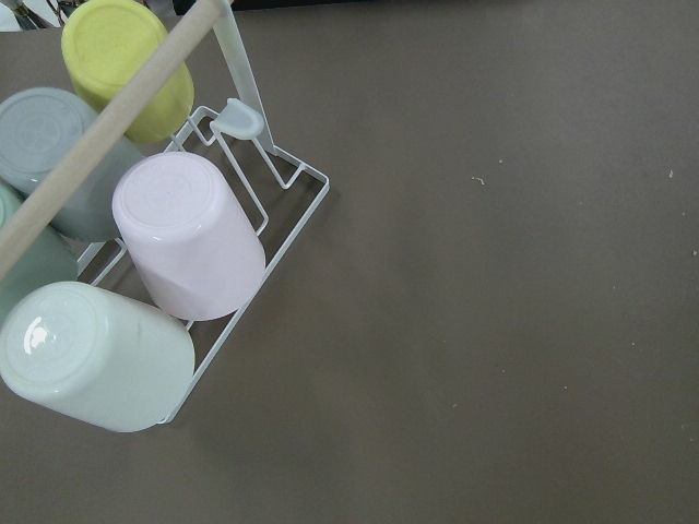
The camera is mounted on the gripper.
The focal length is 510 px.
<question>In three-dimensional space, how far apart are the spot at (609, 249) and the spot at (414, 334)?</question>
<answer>approx 17.6cm</answer>
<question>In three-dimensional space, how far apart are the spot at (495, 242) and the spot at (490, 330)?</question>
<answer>approx 7.2cm</answer>
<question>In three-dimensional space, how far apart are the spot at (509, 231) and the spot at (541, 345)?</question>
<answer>approx 9.4cm</answer>
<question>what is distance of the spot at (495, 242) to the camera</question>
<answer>The camera is 41.2cm from the spot at (495, 242).</answer>
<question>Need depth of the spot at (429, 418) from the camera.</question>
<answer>The camera is 37.5cm from the spot at (429, 418).</answer>
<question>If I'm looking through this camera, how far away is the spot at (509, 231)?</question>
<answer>41.5cm.</answer>
